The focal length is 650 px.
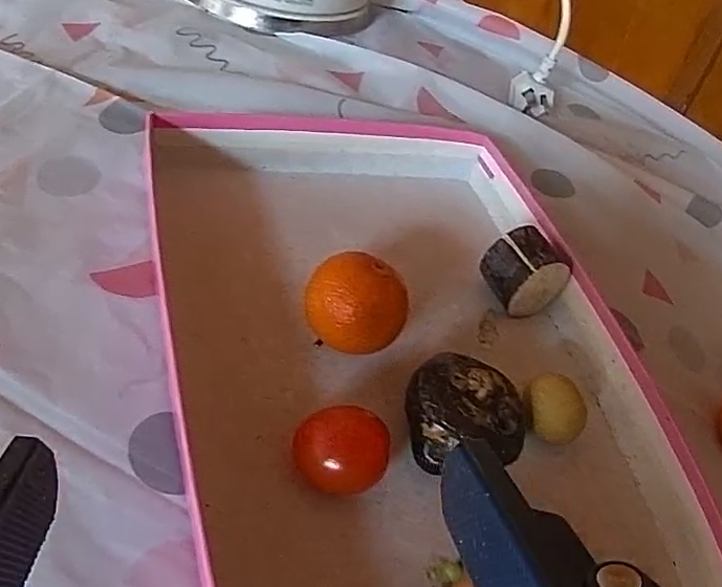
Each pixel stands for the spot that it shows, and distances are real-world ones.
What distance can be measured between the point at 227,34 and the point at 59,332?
27.0cm

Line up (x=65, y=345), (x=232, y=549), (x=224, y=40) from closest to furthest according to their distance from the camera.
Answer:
(x=232, y=549), (x=65, y=345), (x=224, y=40)

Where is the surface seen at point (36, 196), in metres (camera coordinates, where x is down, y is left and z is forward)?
(-0.043, 0.142, 0.256)

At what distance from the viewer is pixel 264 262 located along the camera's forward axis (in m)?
0.264

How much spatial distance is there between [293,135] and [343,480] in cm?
17.5

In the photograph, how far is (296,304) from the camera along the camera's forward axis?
10.01 inches

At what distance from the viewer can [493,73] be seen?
483mm

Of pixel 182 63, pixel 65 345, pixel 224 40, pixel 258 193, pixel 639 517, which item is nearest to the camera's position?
pixel 65 345

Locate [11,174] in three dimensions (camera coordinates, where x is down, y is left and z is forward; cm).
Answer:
(-5.5, 15.9, 26.1)

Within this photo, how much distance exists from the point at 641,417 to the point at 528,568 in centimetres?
19.2

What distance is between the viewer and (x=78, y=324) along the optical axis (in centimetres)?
21.7

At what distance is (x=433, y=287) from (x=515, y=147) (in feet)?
0.521

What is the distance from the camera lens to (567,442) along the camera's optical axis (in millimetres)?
240

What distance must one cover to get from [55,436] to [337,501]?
9.4 cm

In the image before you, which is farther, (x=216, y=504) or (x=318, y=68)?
(x=318, y=68)

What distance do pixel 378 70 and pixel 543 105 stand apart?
13.3 centimetres

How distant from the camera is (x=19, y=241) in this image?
0.772ft

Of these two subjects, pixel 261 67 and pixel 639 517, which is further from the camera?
pixel 261 67

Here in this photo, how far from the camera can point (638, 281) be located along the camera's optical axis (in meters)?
0.355

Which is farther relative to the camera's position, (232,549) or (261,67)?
(261,67)

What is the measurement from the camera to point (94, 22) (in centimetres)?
37.5

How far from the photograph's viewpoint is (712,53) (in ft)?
1.575

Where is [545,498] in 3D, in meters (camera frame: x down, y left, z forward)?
(0.076, -0.071, 0.227)
